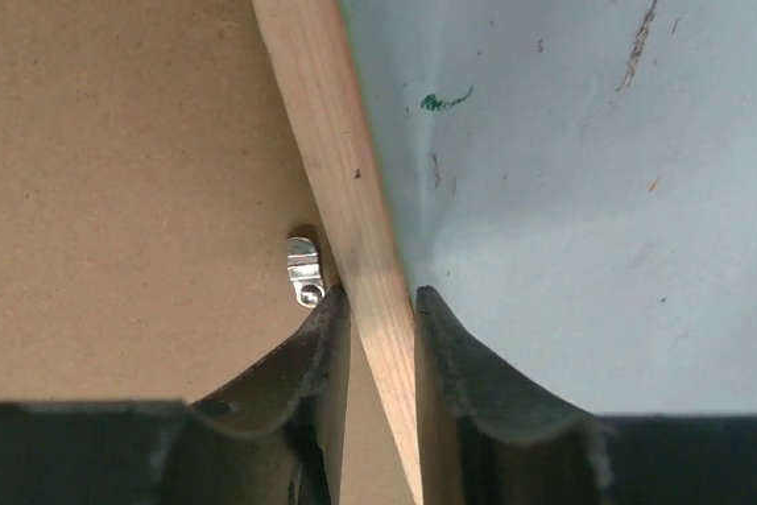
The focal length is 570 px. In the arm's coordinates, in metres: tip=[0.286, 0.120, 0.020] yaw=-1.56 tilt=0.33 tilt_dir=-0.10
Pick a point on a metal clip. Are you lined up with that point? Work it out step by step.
Metal clip: at (305, 269)
Spot straight below the gripper: (381, 296)
Offset right in the picture ≈ -0.019 m
Offset up in the picture ≈ 0.007 m
Picture right, in the arm's axes = (cos(yaw), sin(yaw)) = (cos(-1.56), sin(-1.56)) = (0.011, -1.000)
Picture up, in the arm's axes = (-sin(yaw), cos(yaw)) = (1.000, 0.011)
Move = offset right * picture right + offset up * picture up = -0.019 * (0.011, -1.000) + 0.007 * (1.000, 0.011) = (0.007, 0.019) m
Goal = tip + move = (0.286, 0.120) + (0.007, 0.019) = (0.293, 0.139) m
Distance to move = sqrt(0.007^2 + 0.019^2) = 0.02025 m
Lined up (within 0.02 m)? 0.02025 >= 0.02, so no
